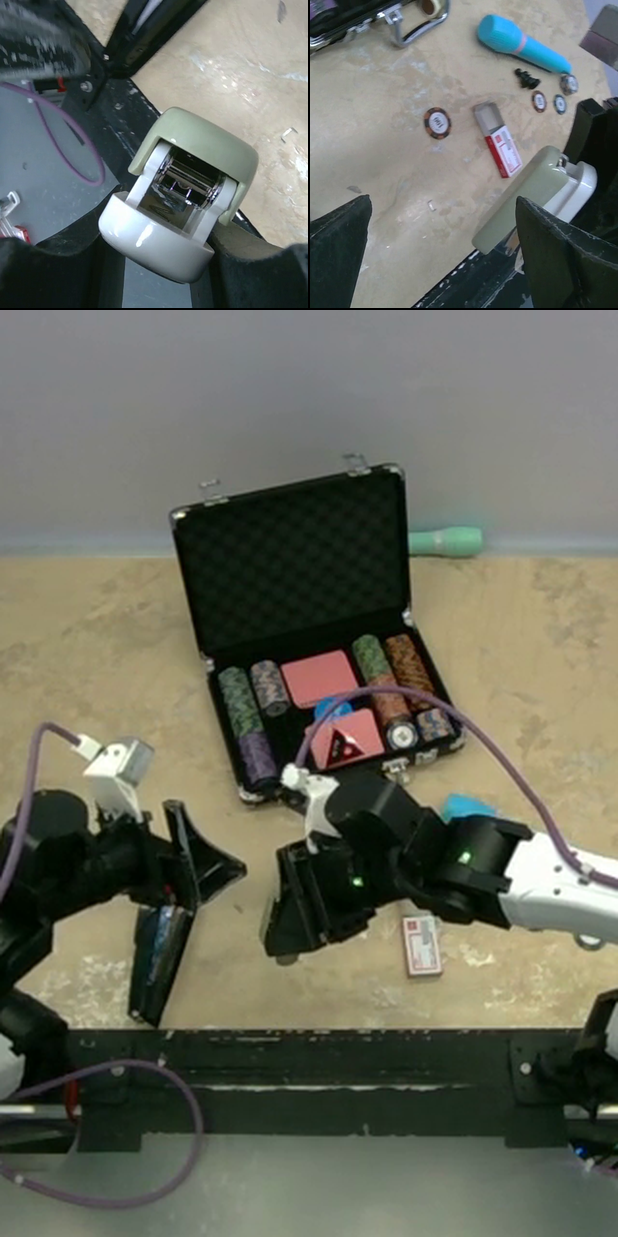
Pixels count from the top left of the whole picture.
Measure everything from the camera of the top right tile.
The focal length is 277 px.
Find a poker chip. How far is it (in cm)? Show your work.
Position in the image: (437, 122)
Edge pixels: (437, 107), (437, 138)
Size in the image = 138 - 107 = 31 px
Real size ≈ 4.0 cm
Distance = focal length × real size / size in the image = 277 × 4.0 / 31 = 35.7 cm
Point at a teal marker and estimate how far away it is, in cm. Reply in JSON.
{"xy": [521, 43], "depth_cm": 41.4}
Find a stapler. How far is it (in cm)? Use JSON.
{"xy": [538, 192], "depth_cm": 17.2}
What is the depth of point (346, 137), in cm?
27.3
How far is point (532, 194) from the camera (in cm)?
17.3
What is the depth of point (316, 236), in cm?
8.9
